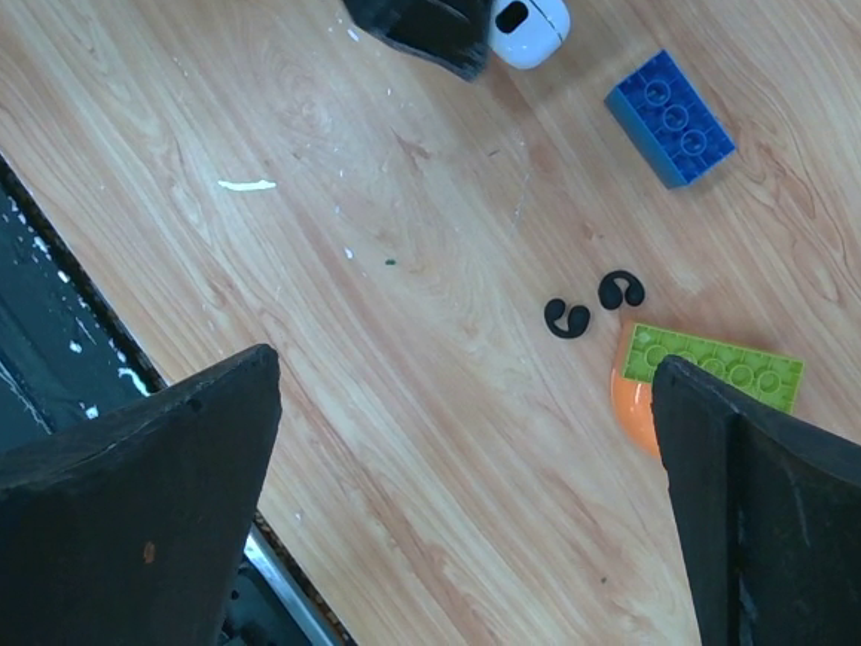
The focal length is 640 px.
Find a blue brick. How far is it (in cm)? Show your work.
Location: (669, 124)
Endpoints: (633, 75), (706, 173)
Apparent size = sqrt((706 - 633)**2 + (173 - 75)**2) = 122 px
Real size ~ 6.4 cm
Distance = focal length * real size / apparent size = 640 * 6.4 / 122 = 33.6 cm
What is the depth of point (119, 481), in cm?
8.4
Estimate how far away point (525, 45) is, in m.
0.345
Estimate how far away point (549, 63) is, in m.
0.368
